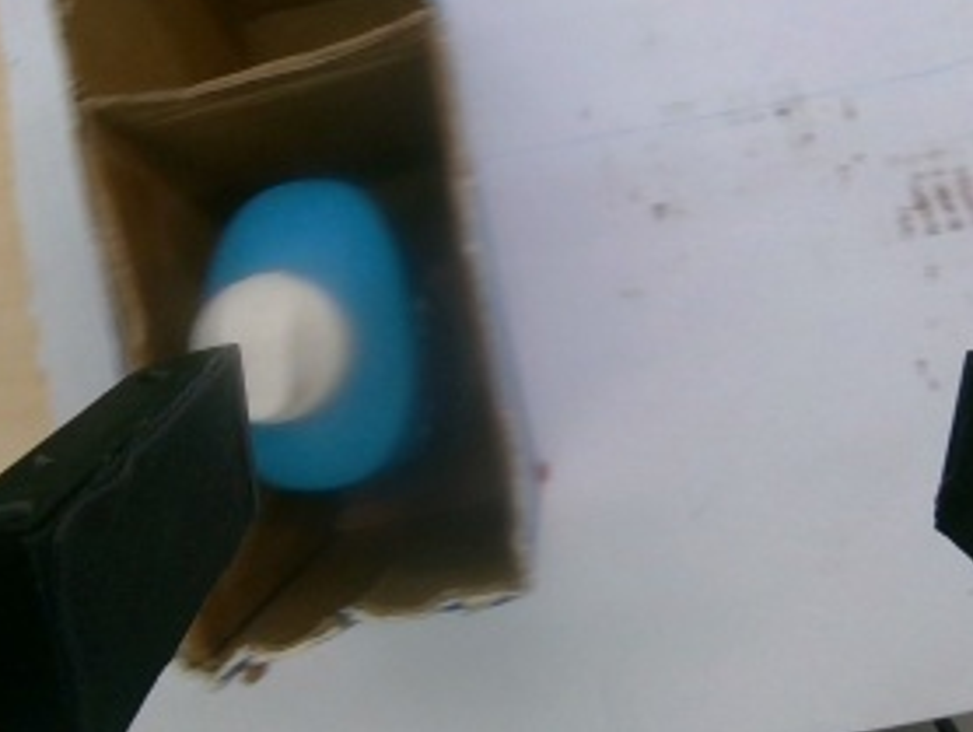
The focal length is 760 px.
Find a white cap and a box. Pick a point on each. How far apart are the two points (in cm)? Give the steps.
White cap: pixel (274, 316), depth: about 16.0 cm
Box: pixel (253, 26), depth: about 36.0 cm
Offset in the image plane: about 15.9 cm
Depth offset = 36.0 - 16.0 = 20.0 cm
Straight-line distance = sqrt(offset in the image plane^2 + depth offset^2) = sqrt(15.9^2 + 20.0^2) = 25.6 cm
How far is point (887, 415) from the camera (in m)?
0.358
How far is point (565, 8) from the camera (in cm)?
36.7
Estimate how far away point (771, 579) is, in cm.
35.5
